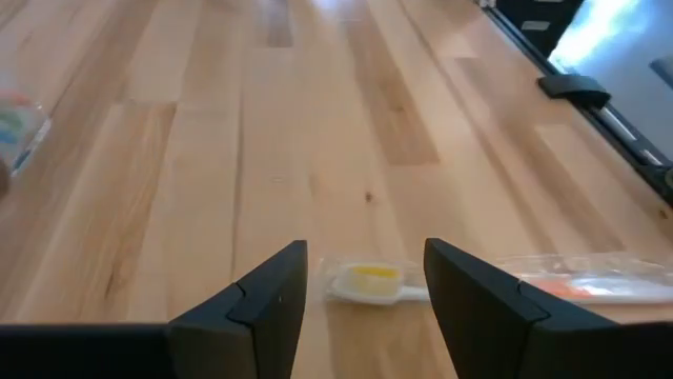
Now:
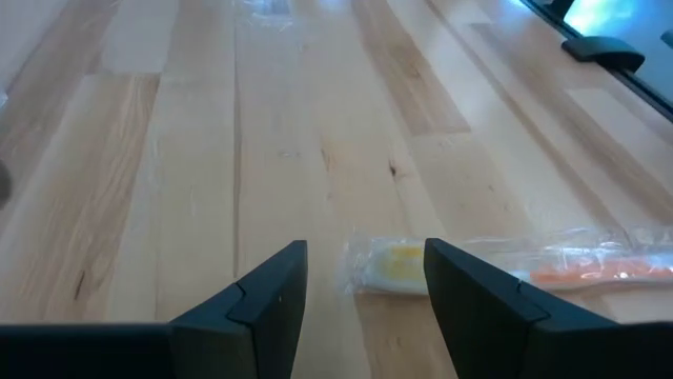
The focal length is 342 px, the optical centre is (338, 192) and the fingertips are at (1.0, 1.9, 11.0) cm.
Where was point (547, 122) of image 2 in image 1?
[511, 157]
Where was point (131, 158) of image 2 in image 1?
[151, 180]
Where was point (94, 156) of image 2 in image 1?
[120, 177]
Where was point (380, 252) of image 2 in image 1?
[349, 268]
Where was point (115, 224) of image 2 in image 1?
[137, 234]
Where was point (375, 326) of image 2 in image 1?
[341, 331]
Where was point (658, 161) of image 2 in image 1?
[605, 196]
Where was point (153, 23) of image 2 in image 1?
[172, 54]
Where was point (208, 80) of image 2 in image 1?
[217, 108]
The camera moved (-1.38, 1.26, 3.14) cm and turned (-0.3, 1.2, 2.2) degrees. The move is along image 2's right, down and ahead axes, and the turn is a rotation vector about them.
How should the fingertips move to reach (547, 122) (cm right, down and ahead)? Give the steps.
Same point in image 1: (511, 157)
Lens distortion: small
With the camera's turn undone = (511, 157) rotated by (0.3, -1.2, -2.2) degrees = (501, 149)
Shift in x = 501 − 547 = -46 px
Pixels from centre = 501 − 338 = 163 px
Depth = (focal length × move right − pixels from centre × move ahead) / shift = (342 × (-1.38) − 163 × 3.14) / (-46) = (-471.96 − 511.82) / (-46) = -983.78 / (-46) = 21.4 cm
Right of the camera = (x − centre x) × depth / focal length = (547 − 338) × 21.4 / 342 = 13.1 cm
Down from the camera = (y − centre y) × depth / focal length = (122 − 192) × 21.4 / 342 = -4.4 cm
From the fingertips = (right, down, depth) − fingertips = (13.1, -4.4, 21.4) − (1.0, 1.9, 11.0) = (12.1, -6.3, 10.4) cm
If I closed now, would that point be between the fingertips? no
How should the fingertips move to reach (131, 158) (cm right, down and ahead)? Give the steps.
Same point in image 1: (151, 180)
Lens distortion: small
With the camera's turn undone = (151, 180) rotated by (0.3, -1.2, -2.2) degrees = (141, 185)
Shift in y = 185 − 158 = 27 px
Pixels from centre = 185 − 192 = -7 px
Depth = (focal length × move down − pixels from centre × move ahead) / shift = (342 × 1.26 − (-7) × 3.14) / 27 = (430.92 − (-21.98)) / 27 = 452.9 / 27 = 16.8 cm
Right of the camera = (x − centre x) × depth / focal length = (131 − 338) × 16.8 / 342 = -10.2 cm
Down from the camera = (y − centre y) × depth / focal length = (158 − 192) × 16.8 / 342 = -1.7 cm
From the fingertips = (right, down, depth) − fingertips = (-10.2, -1.7, 16.8) − (1.0, 1.9, 11.0) = (-11.2, -3.6, 5.8) cm
If I closed now, would that point be between the fingertips? no
